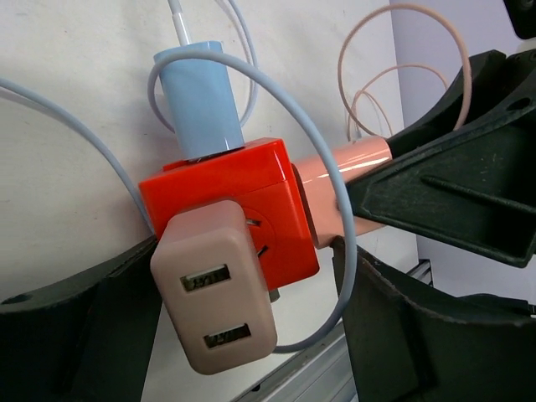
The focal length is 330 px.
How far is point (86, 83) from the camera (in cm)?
14.7
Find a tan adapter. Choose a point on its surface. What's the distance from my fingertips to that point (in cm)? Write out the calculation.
Where the fingertips would meet: at (253, 242), depth: about 14.9 cm
Tan adapter: at (205, 267), depth: about 9.5 cm
Ahead = object depth - fingertip depth = 9.5 - 14.9 = -5.4 cm
Right of the fingertips: about -1.2 cm
Down from the fingertips: about 0.1 cm
Total distance = sqrt(ahead^2 + right^2 + down^2) = sqrt((-5.4)^2 + (-1.2)^2 + 0.1^2) = 5.5 cm
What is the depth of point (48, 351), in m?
0.07
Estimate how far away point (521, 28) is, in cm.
18.0
